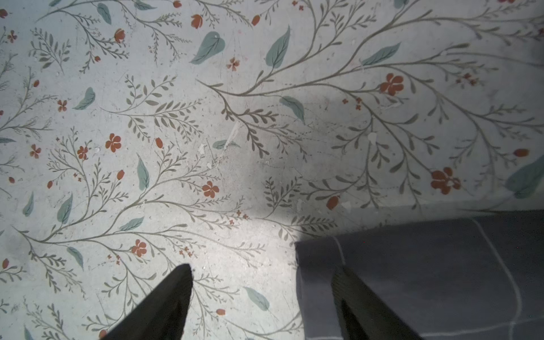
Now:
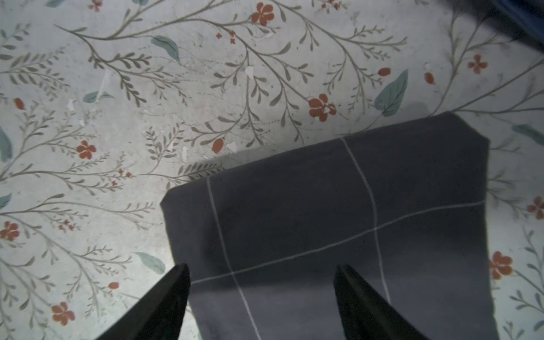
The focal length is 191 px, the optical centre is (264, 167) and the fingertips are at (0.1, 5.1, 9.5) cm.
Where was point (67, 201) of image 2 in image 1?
[189, 231]
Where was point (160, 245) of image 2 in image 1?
[266, 284]
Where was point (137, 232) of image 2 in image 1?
[247, 269]
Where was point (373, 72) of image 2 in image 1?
[508, 151]
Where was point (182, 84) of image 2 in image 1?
[304, 141]
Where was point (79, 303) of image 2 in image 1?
[188, 321]
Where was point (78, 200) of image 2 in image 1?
[199, 232]
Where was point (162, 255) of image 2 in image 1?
[268, 294]
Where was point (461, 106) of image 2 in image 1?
out of view
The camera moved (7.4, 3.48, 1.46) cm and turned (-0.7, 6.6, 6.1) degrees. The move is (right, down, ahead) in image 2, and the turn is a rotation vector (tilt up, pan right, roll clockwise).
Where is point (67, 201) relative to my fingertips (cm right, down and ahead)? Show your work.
Match in image 1: (189, 231)
Lens distortion: small
With the camera's turn undone = (189, 231) rotated by (0.7, -6.6, -6.1) degrees = (170, 241)
Shift in x = 170 - 67 = 103 px
Pixels from centre = 170 - 264 = -94 px
Depth = (focal length * move right - pixels from centre * move ahead) / shift = (191 * 7.4 - (-94) * 1.46) / 103 = (1413.4 - (-137.24)) / 103 = 1550.64 / 103 = 15.1 cm
Right of the camera ~ -15.7 cm
Down from the camera ~ 2.5 cm
Offset = (right, down, depth) - fingertips = (-15.7, 2.5, 15.1) - (0.1, 5.1, 9.5) = (-15.8, -2.6, 5.6) cm
If I closed now, would that point be between the fingertips? no
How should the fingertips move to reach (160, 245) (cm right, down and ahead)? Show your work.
Match in image 1: (266, 284)
Lens distortion: small
With the camera's turn undone = (266, 284) rotated by (0.7, -6.6, -6.1) degrees = (256, 281)
Shift in x = 256 - 160 = 96 px
Pixels from centre = 256 - 264 = -8 px
Depth = (focal length * move right - pixels from centre * move ahead) / shift = (191 * 7.4 - (-8) * 1.46) / 96 = (1413.4 - (-11.68)) / 96 = 1425.08 / 96 = 14.8 cm
Right of the camera ~ -8.1 cm
Down from the camera ~ 5.6 cm
Offset = (right, down, depth) - fingertips = (-8.1, 5.6, 14.8) - (0.1, 5.1, 9.5) = (-8.2, 0.5, 5.3) cm
If I closed now, would that point be between the fingertips? no
